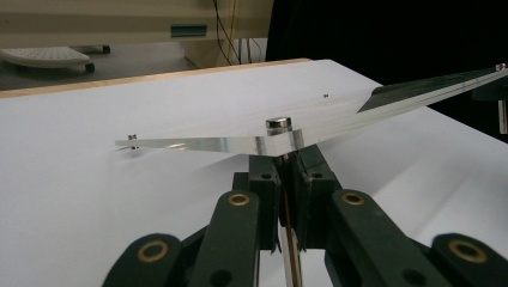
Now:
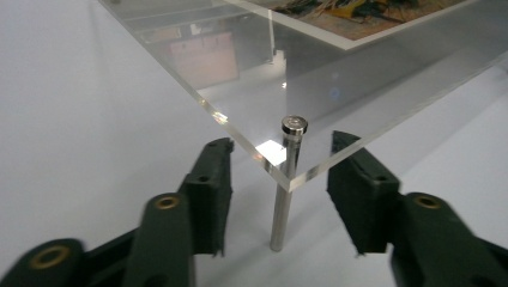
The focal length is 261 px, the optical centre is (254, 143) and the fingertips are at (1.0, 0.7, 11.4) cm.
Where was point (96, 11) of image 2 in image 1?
[114, 163]
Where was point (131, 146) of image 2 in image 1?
out of view
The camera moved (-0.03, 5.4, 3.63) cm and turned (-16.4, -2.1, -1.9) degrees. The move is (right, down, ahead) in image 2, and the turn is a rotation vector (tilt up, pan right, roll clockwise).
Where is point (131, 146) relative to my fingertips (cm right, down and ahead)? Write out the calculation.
Match in image 1: out of view, so can't triangulate
Depth by eye ≈ 13.8 cm
Right of the camera = (x - centre x) * depth / focal length = (131 - 254) * 13.8 / 261 = -6.5 cm
Down from the camera = (y - centre y) * depth / focal length = (146 - 143) * 13.8 / 261 = 0.2 cm
From the fingertips = (right, down, depth) - fingertips = (-6.5, 0.2, 13.8) - (1.0, 0.7, 11.4) = (-7.5, -0.5, 2.4) cm
Would closing now pinch that exact spot? no
